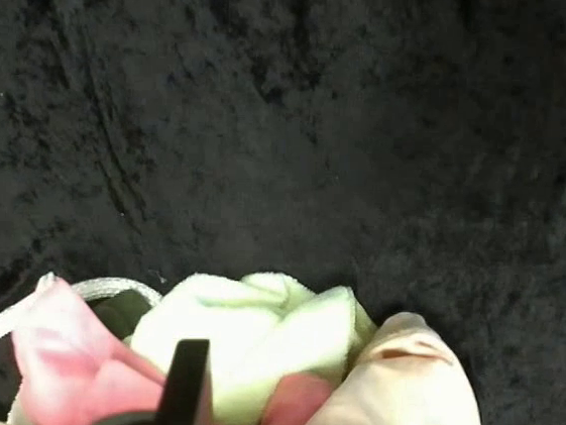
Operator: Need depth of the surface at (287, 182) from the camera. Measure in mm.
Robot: Roughly 475 mm from the viewpoint.
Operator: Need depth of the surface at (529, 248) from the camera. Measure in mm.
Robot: Roughly 481 mm from the viewpoint.
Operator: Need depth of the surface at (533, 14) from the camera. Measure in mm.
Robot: Roughly 439 mm from the viewpoint.
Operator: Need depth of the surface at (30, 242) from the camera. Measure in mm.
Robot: Roughly 494 mm from the viewpoint.
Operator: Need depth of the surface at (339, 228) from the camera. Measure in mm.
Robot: Roughly 482 mm from the viewpoint.
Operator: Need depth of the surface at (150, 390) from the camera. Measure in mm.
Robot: Roughly 403 mm from the viewpoint.
